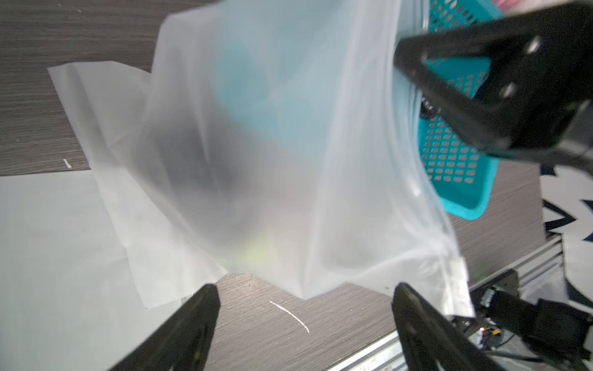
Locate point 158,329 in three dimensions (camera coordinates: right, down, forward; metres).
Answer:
(-0.047, 0.046, 0.068)

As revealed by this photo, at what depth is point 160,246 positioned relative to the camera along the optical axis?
0.761ft

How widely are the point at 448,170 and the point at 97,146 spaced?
1.461 feet

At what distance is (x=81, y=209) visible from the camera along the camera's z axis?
0.210m

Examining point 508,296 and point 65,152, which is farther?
point 508,296

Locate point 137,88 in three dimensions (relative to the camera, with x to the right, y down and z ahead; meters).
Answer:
(-0.181, -0.092, 0.226)

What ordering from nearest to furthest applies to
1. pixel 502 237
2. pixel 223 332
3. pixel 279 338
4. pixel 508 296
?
pixel 223 332, pixel 279 338, pixel 508 296, pixel 502 237

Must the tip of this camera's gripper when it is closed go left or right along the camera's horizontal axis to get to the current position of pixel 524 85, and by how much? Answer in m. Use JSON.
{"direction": "right", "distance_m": 0.107}

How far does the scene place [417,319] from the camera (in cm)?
7.6

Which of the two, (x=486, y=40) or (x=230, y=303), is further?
(x=230, y=303)

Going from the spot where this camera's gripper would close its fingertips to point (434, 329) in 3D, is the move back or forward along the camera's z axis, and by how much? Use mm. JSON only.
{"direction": "back", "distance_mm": 27}

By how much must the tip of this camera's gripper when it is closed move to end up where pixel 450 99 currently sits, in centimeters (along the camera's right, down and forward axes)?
(8.4, -9.2, 2.3)

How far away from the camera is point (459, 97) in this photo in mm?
115

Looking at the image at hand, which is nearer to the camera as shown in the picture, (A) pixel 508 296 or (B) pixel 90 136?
(B) pixel 90 136

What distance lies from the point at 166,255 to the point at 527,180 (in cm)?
73.6

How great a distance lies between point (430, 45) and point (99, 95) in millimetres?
301

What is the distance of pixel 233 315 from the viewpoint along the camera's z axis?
26.3cm

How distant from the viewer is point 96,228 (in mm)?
214

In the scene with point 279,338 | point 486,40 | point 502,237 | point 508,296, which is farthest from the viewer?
point 502,237

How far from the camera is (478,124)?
0.365ft

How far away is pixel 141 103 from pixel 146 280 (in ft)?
0.599

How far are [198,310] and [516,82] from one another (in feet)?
0.569

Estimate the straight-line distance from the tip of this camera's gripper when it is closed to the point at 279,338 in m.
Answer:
0.249

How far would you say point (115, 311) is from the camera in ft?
0.721

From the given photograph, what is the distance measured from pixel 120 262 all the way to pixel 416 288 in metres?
0.304

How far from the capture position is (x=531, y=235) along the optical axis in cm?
49.2

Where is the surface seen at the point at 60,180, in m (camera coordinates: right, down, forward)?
(-0.239, 0.002, 0.204)
